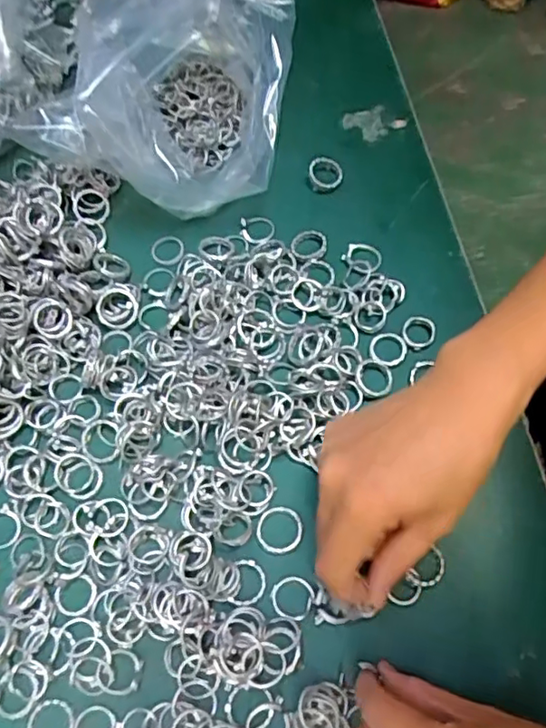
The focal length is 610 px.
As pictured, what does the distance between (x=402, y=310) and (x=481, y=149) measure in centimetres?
119.1

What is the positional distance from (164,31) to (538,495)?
0.35 metres

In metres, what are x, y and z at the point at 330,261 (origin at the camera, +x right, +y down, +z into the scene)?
(0.038, -0.067, 0.403)

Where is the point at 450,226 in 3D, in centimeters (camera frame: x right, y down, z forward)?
(11.8, -9.0, 40.7)

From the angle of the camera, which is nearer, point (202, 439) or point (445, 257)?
point (202, 439)

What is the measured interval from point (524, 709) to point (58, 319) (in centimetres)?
33.9

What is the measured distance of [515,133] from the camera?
1.46m

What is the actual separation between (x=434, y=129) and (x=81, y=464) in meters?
1.28

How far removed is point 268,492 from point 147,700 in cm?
12.1

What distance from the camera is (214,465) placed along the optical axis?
347mm

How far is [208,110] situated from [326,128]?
0.282 feet

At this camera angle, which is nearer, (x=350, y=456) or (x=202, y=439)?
(x=350, y=456)

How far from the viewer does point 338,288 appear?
0.39 m

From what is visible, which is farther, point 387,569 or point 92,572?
point 92,572

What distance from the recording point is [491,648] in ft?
0.95

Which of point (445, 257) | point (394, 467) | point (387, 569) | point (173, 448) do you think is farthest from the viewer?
point (445, 257)

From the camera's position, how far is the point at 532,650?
0.941 ft

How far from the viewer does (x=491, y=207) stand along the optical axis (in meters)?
1.35

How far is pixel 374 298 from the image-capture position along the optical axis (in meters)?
0.38

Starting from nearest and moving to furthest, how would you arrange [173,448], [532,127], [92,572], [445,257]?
1. [92,572]
2. [173,448]
3. [445,257]
4. [532,127]

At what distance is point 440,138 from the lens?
1.39 metres

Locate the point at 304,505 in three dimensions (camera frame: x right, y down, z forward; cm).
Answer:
(1.8, 7.9, 33.2)

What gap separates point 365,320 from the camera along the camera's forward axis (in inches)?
14.98
